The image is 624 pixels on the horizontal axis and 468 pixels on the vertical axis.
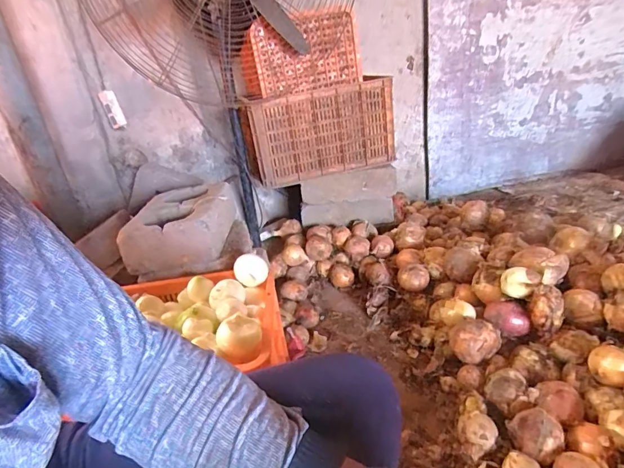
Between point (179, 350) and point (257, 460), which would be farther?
point (179, 350)

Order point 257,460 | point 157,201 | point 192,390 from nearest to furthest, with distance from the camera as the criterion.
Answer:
point 257,460
point 192,390
point 157,201

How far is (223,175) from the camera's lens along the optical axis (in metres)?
1.779

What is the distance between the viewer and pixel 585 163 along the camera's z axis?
198.7 centimetres

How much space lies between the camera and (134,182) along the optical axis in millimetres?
1600

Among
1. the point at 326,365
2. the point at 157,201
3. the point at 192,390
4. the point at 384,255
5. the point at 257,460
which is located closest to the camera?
the point at 257,460

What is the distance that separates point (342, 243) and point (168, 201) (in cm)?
62.3

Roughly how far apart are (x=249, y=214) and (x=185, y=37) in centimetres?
69.1

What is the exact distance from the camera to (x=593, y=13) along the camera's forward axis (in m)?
1.736

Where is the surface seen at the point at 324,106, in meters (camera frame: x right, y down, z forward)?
(0.043, -0.434, 1.384)

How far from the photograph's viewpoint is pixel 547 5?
64.18 inches

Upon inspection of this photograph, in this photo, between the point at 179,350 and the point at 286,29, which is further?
the point at 286,29

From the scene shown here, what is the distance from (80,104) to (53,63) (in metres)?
0.155

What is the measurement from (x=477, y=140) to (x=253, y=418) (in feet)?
6.254

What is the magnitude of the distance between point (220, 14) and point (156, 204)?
22.19 inches

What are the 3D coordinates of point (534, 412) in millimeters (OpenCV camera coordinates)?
(430, 346, 787)

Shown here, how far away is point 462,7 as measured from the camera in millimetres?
1604

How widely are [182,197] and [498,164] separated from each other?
1.528 metres

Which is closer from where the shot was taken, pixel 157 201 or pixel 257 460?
pixel 257 460

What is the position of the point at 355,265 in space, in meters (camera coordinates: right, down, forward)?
(0.154, 0.112, 1.457)

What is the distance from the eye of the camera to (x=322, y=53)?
4.351 feet

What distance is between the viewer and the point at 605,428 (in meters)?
0.749

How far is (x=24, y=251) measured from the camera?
0.242 metres
